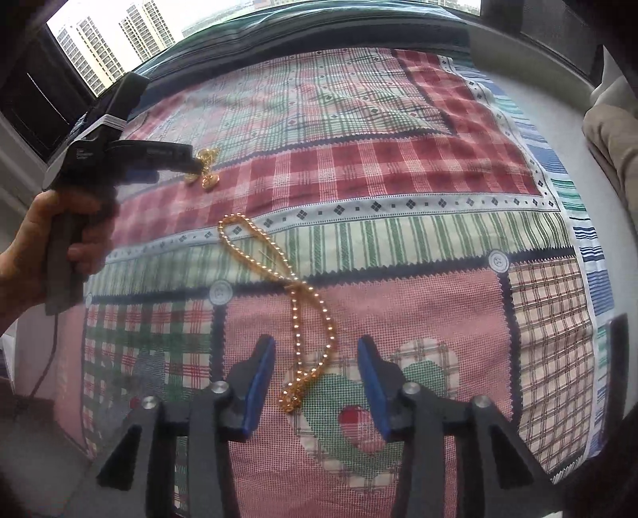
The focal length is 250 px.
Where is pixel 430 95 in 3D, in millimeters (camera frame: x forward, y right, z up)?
(254, 168, 261)

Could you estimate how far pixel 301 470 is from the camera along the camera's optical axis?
138 mm

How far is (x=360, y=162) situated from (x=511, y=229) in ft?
0.543

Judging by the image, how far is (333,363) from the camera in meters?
0.165

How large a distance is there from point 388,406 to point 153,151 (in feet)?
0.723

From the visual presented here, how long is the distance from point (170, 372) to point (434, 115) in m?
0.407

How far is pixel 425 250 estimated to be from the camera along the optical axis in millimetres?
183

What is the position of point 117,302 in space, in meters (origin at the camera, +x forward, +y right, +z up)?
(0.221, -0.233, -0.032)

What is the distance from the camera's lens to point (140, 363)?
0.621ft

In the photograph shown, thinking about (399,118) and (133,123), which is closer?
(399,118)

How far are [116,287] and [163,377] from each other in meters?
0.140

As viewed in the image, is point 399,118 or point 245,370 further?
point 399,118

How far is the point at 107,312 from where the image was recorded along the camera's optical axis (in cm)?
21.9

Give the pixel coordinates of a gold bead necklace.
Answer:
(295,295)

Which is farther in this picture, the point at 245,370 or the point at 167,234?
the point at 167,234

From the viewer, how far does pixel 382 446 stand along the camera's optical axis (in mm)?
135

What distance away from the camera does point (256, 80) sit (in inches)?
13.33

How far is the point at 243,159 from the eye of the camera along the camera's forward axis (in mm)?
255
